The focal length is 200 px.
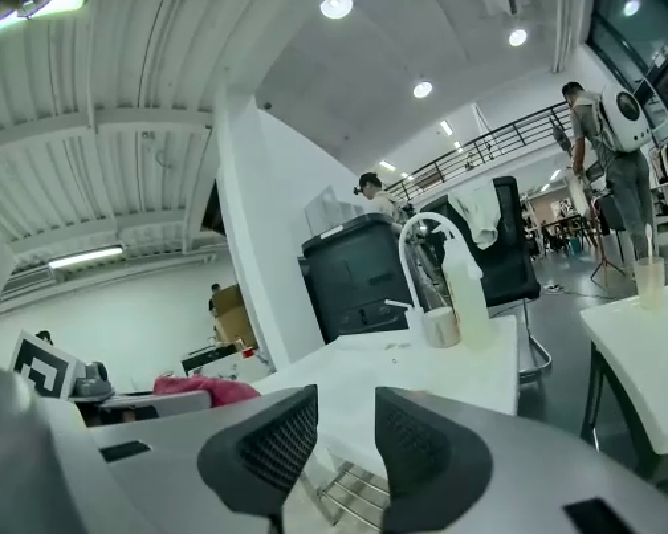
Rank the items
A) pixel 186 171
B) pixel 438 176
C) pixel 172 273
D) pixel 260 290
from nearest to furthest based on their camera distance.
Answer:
pixel 260 290
pixel 186 171
pixel 172 273
pixel 438 176

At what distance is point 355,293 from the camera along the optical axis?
1021 mm

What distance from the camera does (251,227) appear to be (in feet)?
3.27

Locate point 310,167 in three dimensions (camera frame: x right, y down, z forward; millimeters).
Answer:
(-369, -1558, 3014)

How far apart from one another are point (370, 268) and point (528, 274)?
0.82 meters

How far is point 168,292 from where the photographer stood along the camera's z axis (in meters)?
3.21

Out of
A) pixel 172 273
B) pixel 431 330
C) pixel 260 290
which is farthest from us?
pixel 172 273

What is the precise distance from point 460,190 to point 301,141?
124.67 inches

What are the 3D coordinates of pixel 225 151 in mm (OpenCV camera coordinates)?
(-678, -734, 1118)

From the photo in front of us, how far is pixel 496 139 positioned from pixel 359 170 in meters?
4.07

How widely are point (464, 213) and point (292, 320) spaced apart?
0.98m

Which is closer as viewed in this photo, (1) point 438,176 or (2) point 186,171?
(2) point 186,171

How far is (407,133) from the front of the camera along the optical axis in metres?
5.18

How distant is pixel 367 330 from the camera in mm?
998

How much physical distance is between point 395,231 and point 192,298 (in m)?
3.98

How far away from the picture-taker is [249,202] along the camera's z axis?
1.03 meters

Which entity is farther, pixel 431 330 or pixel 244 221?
pixel 244 221

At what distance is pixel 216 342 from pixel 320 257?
1.92 meters

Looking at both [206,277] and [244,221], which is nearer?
[244,221]

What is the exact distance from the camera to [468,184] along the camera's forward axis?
774 mm

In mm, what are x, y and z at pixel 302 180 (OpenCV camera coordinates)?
(-448, -1234, 2784)

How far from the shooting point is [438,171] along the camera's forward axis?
5.12m

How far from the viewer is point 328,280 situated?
3.607 feet
